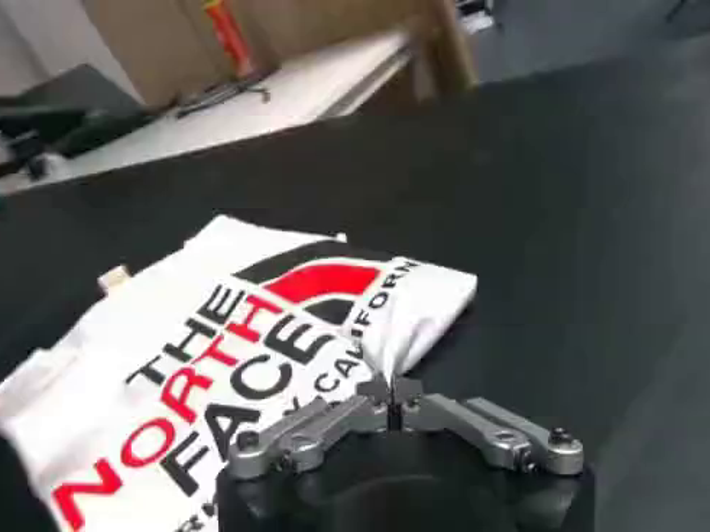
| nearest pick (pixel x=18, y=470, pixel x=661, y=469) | Pixel x=661, y=469 |
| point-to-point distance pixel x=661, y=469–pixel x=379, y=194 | 31 centimeters |
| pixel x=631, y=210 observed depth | 27 centimeters |
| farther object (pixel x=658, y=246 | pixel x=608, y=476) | Pixel x=658, y=246 |
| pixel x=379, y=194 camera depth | 42 centimeters |
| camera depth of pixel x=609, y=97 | 39 centimeters |
